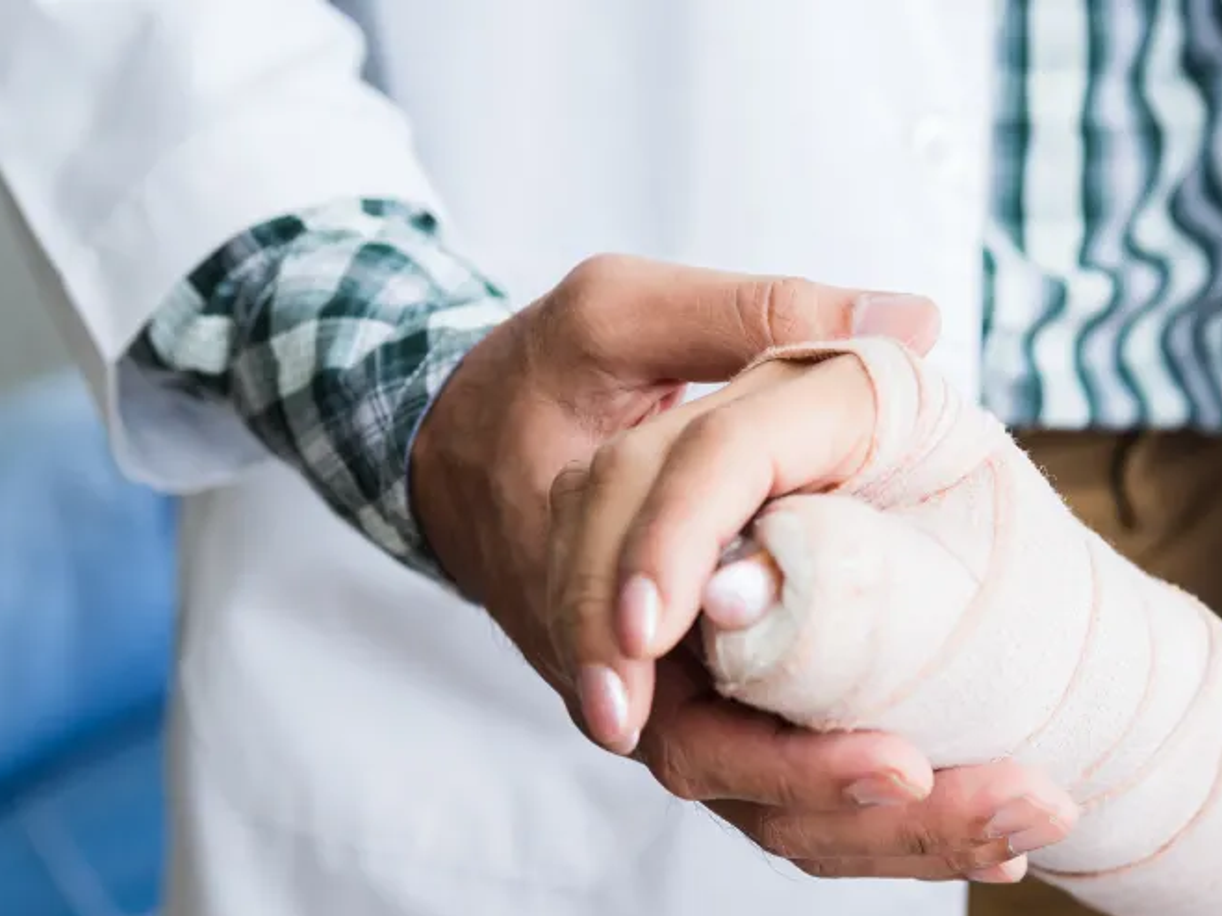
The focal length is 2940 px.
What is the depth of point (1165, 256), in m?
0.92
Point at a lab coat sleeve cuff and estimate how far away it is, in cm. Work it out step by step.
Position in the image: (186, 238)
Edges: (110, 432), (360, 97)
Apparent span = sqrt((360 - 110)^2 + (432 - 97)^2) = 418 px
Physical span: about 11.3 cm
Depth = focal length * physical span / apparent span = 2940 * 11.3 / 418 = 79.5 cm
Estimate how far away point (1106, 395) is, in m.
0.90
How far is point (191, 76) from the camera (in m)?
0.80
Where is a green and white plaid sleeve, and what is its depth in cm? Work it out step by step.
Position in the image: (330, 349)
Edges: (241, 236), (440, 577)
Apparent span = sqrt((440 - 241)^2 + (577 - 236)^2) = 395 px
Physical span: about 10.3 cm
Depth = focal length * physical span / apparent span = 2940 * 10.3 / 395 = 76.7 cm
